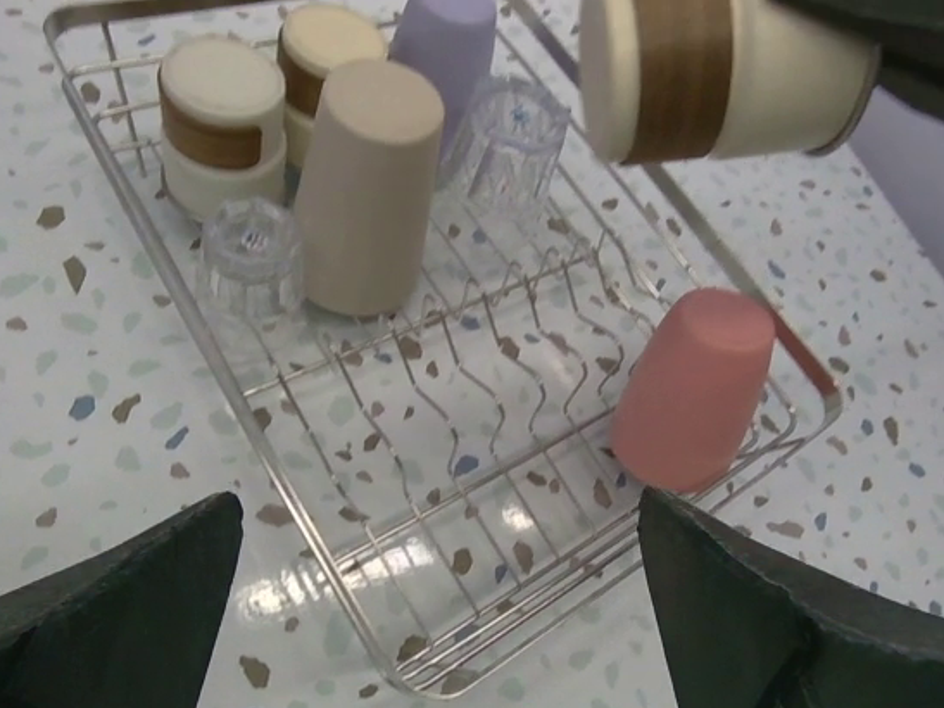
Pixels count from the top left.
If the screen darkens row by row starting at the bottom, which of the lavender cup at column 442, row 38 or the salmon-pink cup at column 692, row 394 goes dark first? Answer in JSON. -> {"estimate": "the salmon-pink cup"}
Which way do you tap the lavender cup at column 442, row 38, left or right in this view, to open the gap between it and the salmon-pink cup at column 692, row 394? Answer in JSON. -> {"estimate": "left"}
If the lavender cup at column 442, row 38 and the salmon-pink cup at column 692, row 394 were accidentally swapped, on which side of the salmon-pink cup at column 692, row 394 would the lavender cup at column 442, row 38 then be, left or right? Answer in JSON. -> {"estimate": "right"}
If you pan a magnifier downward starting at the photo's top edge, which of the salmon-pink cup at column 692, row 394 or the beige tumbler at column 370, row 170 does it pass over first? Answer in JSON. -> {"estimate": "the beige tumbler"}
